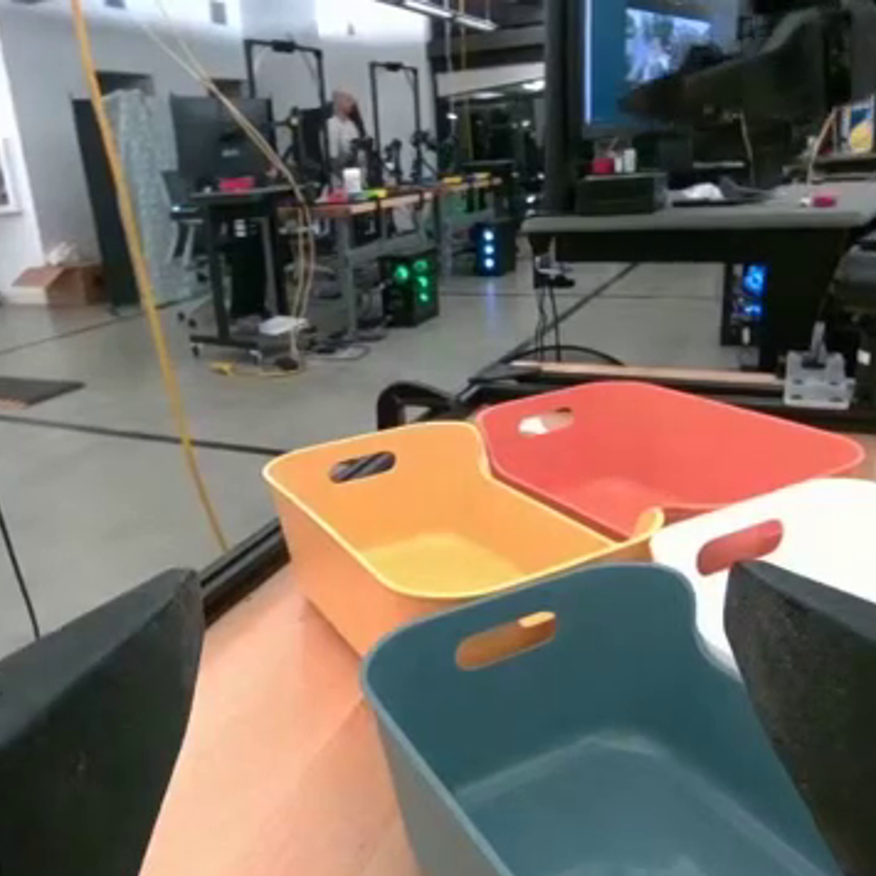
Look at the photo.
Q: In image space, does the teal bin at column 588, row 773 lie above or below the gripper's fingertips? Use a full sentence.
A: In the picture, the teal bin at column 588, row 773 is below the gripper's fingertips.
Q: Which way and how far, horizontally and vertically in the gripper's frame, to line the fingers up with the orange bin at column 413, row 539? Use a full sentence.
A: To line the gripper up with the orange bin at column 413, row 539 in its own frame, it should move 0.8 centimeters to the right and 18.5 centimeters down.
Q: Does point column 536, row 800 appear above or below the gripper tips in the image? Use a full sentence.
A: Point column 536, row 800 appears below the gripper tips in the image.
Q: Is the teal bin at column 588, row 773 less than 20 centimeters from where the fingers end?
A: No
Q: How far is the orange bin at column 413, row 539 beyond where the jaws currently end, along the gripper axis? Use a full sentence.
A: Counting only the direction the gripper points, the orange bin at column 413, row 539 is ahead of the jaw tips by 39.4 centimeters.
